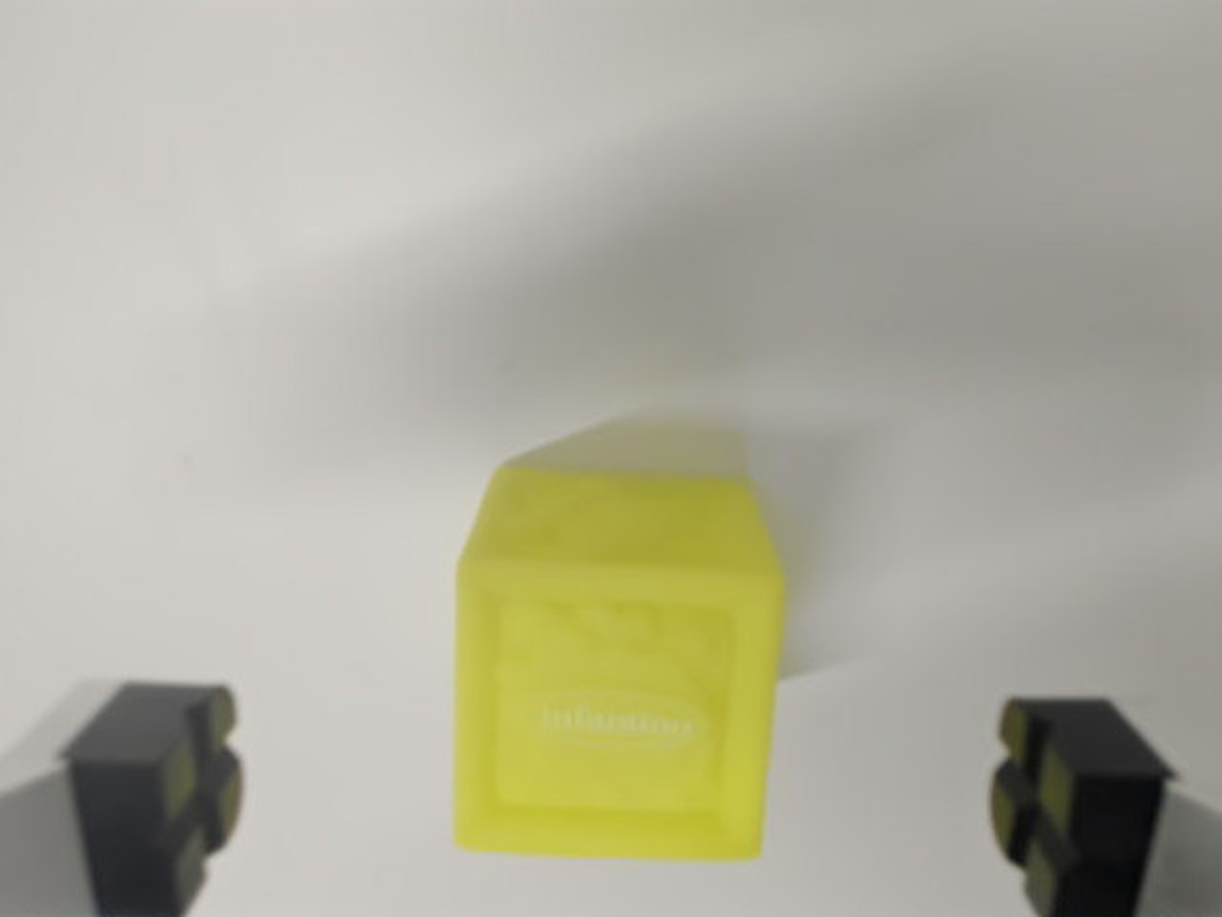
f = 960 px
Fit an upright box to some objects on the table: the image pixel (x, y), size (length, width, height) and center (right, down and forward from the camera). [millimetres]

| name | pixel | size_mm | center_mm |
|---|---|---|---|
| yellow cube block | [619, 633] | [55, 54, 58] | [2, 36, 187] |

